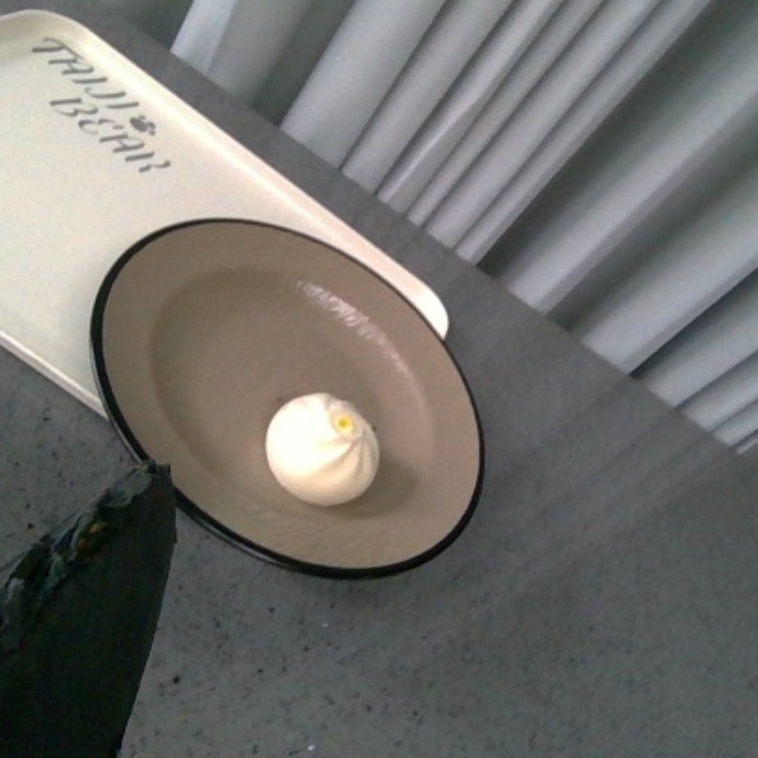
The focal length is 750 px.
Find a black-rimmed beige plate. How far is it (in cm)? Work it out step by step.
Position in the image: (225, 319)
Endpoints: (144, 238), (432, 555)
Apparent size = √((432 - 144)² + (555 - 238)²) = 428 px
Physical size ≈ 21.8 cm
Distance = focal length × physical size / apparent size = 750 × 21.8 / 428 = 38.2 cm
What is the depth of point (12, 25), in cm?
52.6
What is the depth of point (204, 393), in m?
0.380
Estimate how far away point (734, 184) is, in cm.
60.1
